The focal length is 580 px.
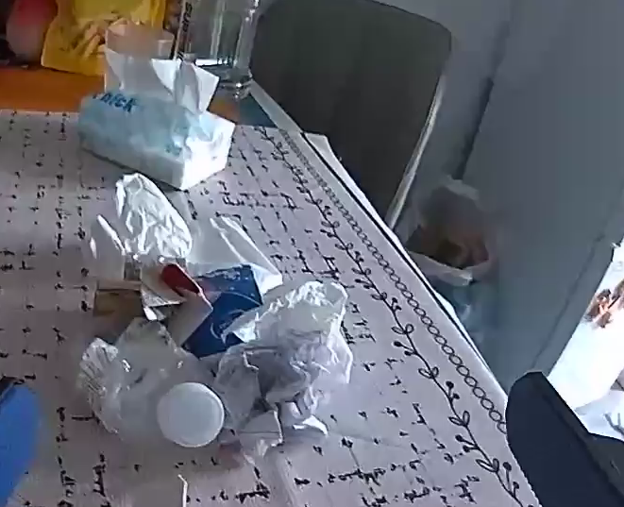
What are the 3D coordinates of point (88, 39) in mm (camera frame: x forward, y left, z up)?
(757, 321, 309)

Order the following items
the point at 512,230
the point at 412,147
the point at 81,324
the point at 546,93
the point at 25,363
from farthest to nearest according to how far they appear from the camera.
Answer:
1. the point at 512,230
2. the point at 546,93
3. the point at 412,147
4. the point at 81,324
5. the point at 25,363

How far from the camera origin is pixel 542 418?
0.324ft

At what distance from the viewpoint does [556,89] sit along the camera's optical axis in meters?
1.246

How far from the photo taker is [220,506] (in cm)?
27.7

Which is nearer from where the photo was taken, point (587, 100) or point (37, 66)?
point (37, 66)

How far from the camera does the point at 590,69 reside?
1.152 metres

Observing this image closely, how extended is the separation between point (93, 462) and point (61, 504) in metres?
0.032

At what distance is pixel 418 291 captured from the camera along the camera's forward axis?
1.654 feet

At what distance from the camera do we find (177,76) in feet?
1.792

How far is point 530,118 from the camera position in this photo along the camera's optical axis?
52.40 inches

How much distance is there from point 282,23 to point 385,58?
24.9 centimetres

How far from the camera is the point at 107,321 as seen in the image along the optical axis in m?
0.370

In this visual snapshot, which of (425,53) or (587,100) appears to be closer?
(425,53)

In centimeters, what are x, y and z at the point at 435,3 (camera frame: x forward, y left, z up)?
(126.9, -30.1, 58.6)

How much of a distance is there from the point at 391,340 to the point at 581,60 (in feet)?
3.431

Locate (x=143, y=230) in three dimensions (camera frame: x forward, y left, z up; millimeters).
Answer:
(400, 119, 16)

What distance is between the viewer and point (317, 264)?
502 millimetres

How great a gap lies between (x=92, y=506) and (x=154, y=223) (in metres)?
0.213

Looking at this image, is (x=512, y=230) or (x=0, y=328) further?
(x=512, y=230)

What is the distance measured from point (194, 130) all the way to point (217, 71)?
28.4cm

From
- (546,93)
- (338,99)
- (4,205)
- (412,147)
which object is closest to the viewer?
(4,205)

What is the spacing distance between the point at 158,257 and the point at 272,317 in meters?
0.112
